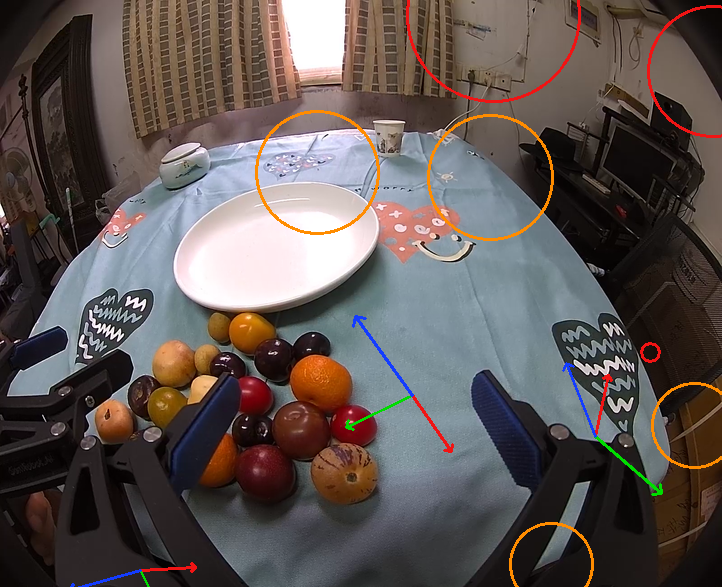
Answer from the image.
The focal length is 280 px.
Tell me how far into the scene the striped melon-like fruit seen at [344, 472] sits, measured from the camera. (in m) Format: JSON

{"answer_m": 0.138}

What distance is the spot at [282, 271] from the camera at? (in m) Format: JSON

{"answer_m": 0.302}

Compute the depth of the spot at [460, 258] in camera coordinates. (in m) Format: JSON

{"answer_m": 0.316}

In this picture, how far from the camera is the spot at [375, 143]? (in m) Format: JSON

{"answer_m": 0.626}

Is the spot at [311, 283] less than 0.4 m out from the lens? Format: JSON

{"answer": true}

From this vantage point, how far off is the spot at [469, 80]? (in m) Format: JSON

{"answer_m": 0.887}

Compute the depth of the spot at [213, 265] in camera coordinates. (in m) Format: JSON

{"answer_m": 0.313}

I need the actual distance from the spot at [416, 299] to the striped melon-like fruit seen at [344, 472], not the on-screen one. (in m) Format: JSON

{"answer_m": 0.182}

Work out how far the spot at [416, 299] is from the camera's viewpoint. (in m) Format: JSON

{"answer_m": 0.275}

